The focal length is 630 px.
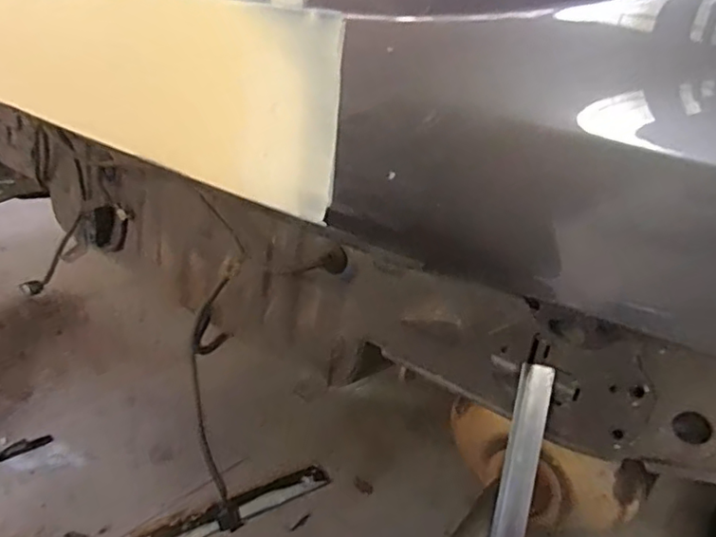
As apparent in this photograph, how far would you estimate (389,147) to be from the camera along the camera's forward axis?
0.40 m

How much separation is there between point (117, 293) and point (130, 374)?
0.41 meters

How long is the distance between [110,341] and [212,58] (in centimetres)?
104.6

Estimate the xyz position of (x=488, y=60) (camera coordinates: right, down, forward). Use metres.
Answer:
(0.077, -0.122, 0.362)

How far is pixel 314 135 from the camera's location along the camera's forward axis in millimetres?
432

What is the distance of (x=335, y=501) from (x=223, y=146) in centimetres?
74.3

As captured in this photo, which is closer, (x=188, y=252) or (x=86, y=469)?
(x=188, y=252)

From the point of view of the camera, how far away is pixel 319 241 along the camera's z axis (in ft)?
2.18

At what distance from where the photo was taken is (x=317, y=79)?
16.52 inches

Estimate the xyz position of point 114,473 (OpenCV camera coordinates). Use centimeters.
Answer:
(-39.5, 33.4, 103.5)

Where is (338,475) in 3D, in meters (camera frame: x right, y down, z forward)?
(-0.035, 0.366, 1.108)

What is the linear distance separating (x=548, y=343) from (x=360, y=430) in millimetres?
724

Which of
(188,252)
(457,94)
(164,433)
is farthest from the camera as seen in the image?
(164,433)

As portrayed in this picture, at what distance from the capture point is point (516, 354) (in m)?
0.56

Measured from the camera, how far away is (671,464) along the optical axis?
0.50 metres

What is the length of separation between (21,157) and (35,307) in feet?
1.72

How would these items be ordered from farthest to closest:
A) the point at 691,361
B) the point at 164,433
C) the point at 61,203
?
the point at 164,433, the point at 61,203, the point at 691,361

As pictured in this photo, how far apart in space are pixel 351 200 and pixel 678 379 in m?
0.29

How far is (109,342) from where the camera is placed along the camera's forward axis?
137.5cm

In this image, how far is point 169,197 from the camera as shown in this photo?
0.80 meters

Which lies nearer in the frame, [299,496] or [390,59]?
[390,59]

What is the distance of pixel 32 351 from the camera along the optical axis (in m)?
1.30

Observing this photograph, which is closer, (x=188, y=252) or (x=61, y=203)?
(x=188, y=252)
